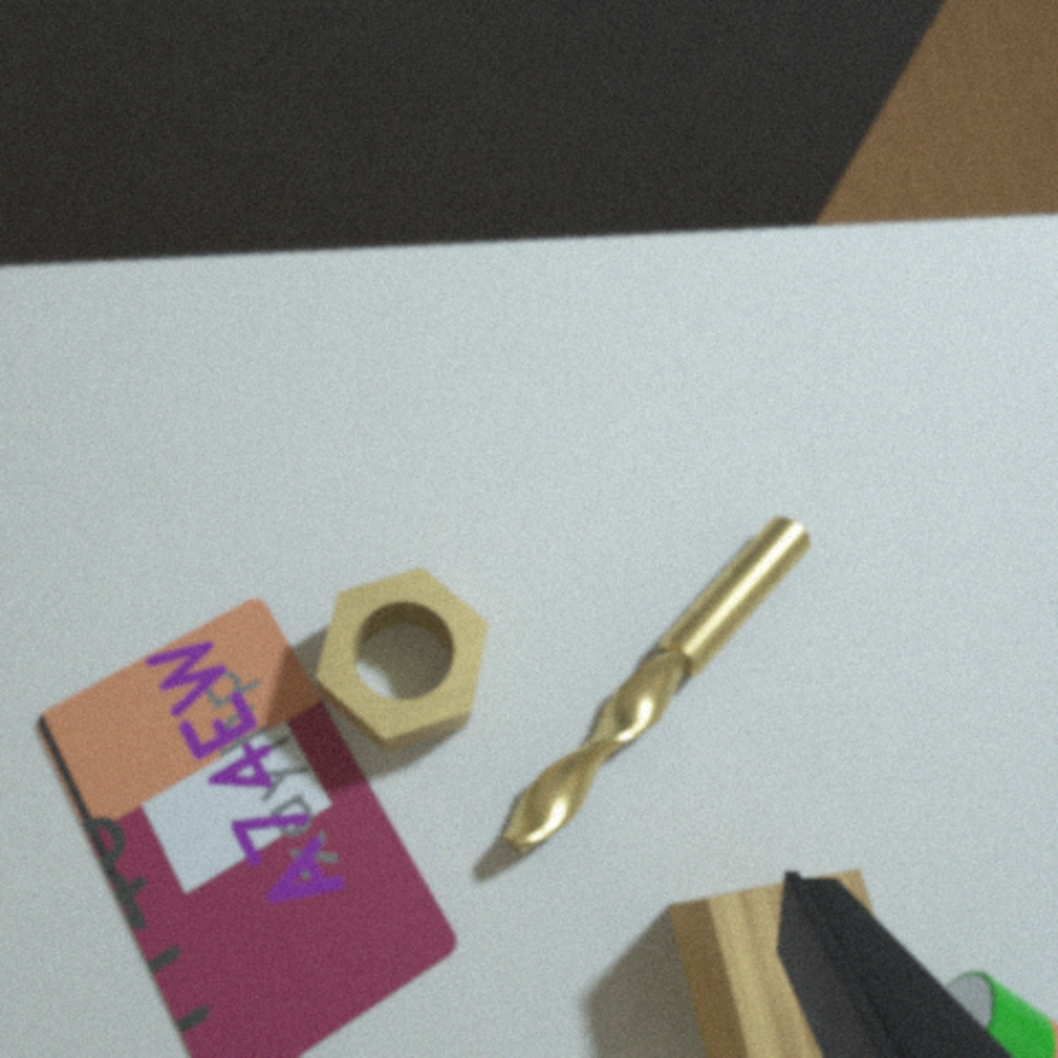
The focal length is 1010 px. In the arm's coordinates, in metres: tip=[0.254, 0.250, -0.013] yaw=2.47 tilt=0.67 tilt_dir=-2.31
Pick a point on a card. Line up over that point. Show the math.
Card: at (243, 840)
Going straight down, the gripper lands at: (388, 920)
Gap right in the image ≈ -0.030 m
Gap up in the image ≈ 0.015 m
Image right, in the arm's axes = (cos(yaw), sin(yaw)) = (cos(2.47), sin(2.47)) = (-0.783, 0.622)
Image up, in the arm's axes = (-sin(yaw), cos(yaw)) = (-0.622, -0.783)
Move = gap right · image right + gap up · image up = -0.030 · (-0.783, 0.622) + 0.015 · (-0.622, -0.783) = (0.014, -0.030) m
New position = tip + move = (0.254, 0.250) + (0.014, -0.030) = (0.268, 0.220) m
Distance to move = √(0.014² + (-0.030)²) = 0.033 m
Lined up to begin with (within 0.02 m)? 0.033 ≥ 0.02, so no
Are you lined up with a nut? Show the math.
Nut: at (397, 609)
Going straight down, the gripper lands at: (388, 920)
Gap right in the image ≈ 0.000 m
Gap up in the image ≈ 0.061 m
Image right, in the arm's axes = (cos(yaw), sin(yaw)) = (cos(2.47), sin(2.47)) = (-0.783, 0.622)
Image up, in the arm's axes = (-sin(yaw), cos(yaw)) = (-0.622, -0.783)
Move = gap right · image right + gap up · image up = 0.000 · (-0.783, 0.622) + 0.061 · (-0.622, -0.783) = (-0.038, -0.048) m
New position = tip + move = (0.254, 0.250) + (-0.038, -0.048) = (0.216, 0.202) m
Distance to move = √((-0.038)² + (-0.048)²) = 0.061 m
Lined up (within 0.02 m)? 0.061 ≥ 0.02, so no
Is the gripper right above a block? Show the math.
Block: at (746, 973)
Going straight down, the gripper lands at: (388, 920)
Gap right in the image ≈ 0.063 m
Gap up in the image ≈ -0.009 m
Image right, in the arm's axes = (cos(yaw), sin(yaw)) = (cos(2.47), sin(2.47)) = (-0.783, 0.622)
Image up, in the arm's axes = (-sin(yaw), cos(yaw)) = (-0.622, -0.783)
Move = gap right · image right + gap up · image up = 0.063 · (-0.783, 0.622) + (-0.009) · (-0.622, -0.783) = (-0.044, 0.046) m
New position = tip + move = (0.254, 0.250) + (-0.044, 0.046) = (0.210, 0.296) m
Distance to move = √((-0.044)² + 0.046²) = 0.064 m
Lined up (within 0.02 m)? 0.064 ≥ 0.02, so no
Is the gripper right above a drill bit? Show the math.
Drill bit: at (662, 677)
Going straight down, the gripper lands at: (388, 920)
Gap right in the image ≈ 0.057 m
Gap up in the image ≈ 0.049 m
Image right, in the arm's axes = (cos(yaw), sin(yaw)) = (cos(2.47), sin(2.47)) = (-0.783, 0.622)
Image up, in the arm's axes = (-sin(yaw), cos(yaw)) = (-0.622, -0.783)
Move = gap right · image right + gap up · image up = 0.057 · (-0.783, 0.622) + 0.049 · (-0.622, -0.783) = (-0.075, -0.003) m
New position = tip + move = (0.254, 0.250) + (-0.075, -0.003) = (0.179, 0.247) m
Distance to move = √((-0.075)² + (-0.003)²) = 0.075 m
Lined up (within 0.02 m)? 0.075 ≥ 0.02, so no
